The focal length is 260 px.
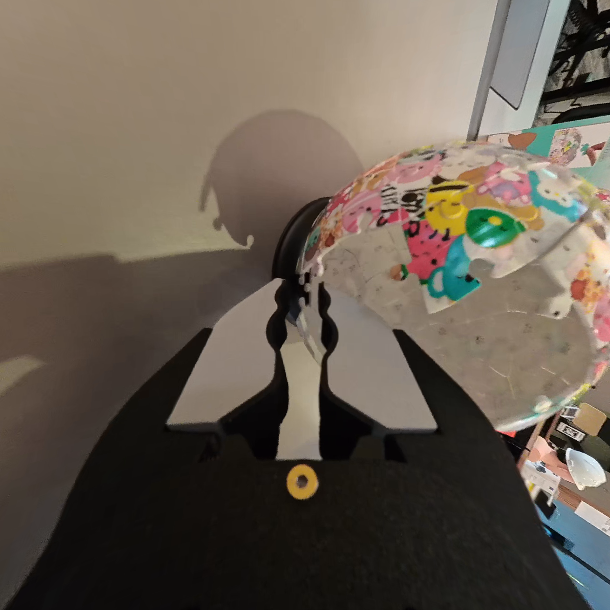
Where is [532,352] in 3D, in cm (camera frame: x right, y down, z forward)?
(6.3, 1.3, 7.1)

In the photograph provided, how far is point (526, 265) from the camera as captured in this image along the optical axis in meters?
0.065

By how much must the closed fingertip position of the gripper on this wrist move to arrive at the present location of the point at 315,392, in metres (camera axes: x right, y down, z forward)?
(0.010, 0.084, 0.073)

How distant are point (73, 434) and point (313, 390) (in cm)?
14.8

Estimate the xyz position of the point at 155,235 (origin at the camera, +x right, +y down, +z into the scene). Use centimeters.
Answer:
(-6.4, -3.0, 10.9)

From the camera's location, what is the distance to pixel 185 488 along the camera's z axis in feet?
0.156

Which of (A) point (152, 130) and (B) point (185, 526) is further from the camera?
(A) point (152, 130)

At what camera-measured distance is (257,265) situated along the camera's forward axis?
144 millimetres

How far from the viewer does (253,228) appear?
5.35 inches

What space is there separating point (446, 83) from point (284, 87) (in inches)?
6.18

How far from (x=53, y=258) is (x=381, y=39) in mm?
203

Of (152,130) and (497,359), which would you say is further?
(152,130)

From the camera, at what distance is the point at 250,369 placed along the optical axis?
77 millimetres

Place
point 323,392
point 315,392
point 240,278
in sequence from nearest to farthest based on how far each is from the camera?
point 323,392 < point 240,278 < point 315,392

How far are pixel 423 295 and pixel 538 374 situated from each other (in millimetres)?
39

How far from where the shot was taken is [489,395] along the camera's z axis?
0.269 feet

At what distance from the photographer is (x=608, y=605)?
348.8 cm

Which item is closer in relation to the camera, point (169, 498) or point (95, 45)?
point (169, 498)

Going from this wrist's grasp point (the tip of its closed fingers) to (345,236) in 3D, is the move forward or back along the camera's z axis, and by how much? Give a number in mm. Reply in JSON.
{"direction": "back", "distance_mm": 53}

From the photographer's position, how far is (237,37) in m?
0.106

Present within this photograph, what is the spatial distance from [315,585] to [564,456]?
298.8cm

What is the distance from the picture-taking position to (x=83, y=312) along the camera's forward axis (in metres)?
0.101

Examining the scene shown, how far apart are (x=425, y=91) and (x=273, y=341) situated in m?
0.219

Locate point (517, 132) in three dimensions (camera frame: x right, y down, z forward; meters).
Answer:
(0.207, -0.169, 0.250)

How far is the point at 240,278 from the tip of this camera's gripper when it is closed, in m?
0.035

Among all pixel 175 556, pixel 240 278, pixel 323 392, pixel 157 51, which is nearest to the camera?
pixel 175 556

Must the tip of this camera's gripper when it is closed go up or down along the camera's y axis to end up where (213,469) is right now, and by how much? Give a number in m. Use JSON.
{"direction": "down", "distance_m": 0.043}
